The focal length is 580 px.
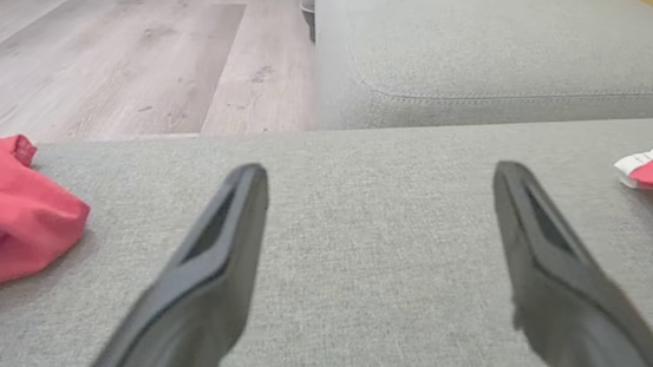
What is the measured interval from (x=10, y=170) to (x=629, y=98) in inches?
23.08

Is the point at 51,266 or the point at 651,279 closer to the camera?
the point at 651,279

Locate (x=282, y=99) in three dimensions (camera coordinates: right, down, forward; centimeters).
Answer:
(-10.7, -21.0, 144.1)

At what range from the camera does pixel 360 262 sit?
0.921ft

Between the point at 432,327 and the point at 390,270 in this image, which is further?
the point at 390,270

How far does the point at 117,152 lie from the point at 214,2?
2.056 m

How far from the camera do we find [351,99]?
0.652m

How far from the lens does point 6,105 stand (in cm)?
142.0

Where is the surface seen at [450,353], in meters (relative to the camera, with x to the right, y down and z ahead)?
(0.049, 0.067, 0.231)

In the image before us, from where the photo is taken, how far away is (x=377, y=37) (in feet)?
2.410

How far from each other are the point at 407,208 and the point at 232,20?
1.879 metres

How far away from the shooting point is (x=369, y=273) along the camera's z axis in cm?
27.4

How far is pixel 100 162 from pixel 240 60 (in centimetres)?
134.8

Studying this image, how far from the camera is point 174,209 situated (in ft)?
1.092

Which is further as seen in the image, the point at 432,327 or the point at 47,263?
the point at 47,263

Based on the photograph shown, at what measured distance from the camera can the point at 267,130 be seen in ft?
4.250

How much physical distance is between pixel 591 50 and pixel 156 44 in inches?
58.29

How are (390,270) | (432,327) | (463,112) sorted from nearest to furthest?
(432,327) → (390,270) → (463,112)

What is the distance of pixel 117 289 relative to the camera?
27.3 centimetres

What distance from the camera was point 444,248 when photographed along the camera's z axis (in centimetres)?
28.8

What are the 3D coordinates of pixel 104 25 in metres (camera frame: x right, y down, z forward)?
(-0.767, -0.551, 2.029)

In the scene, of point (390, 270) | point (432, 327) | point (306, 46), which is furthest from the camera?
point (306, 46)

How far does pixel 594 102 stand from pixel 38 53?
1648mm
